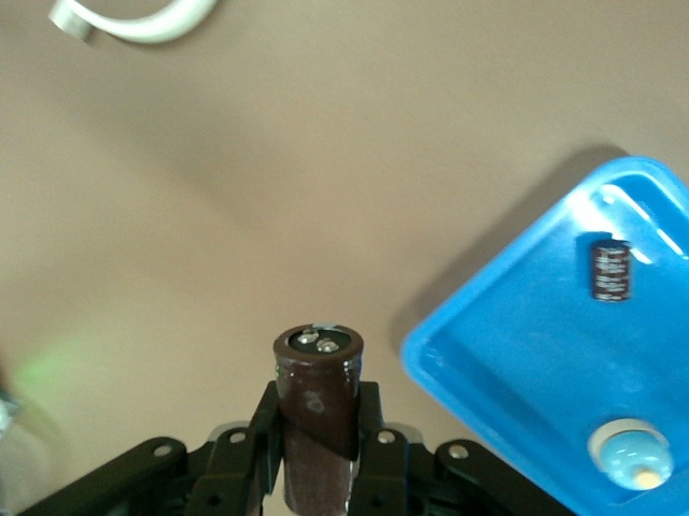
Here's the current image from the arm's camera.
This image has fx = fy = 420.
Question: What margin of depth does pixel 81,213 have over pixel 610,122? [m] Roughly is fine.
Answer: 0.09

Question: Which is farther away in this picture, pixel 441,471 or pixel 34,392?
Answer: pixel 34,392

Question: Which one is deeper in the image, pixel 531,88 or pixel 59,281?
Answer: pixel 59,281

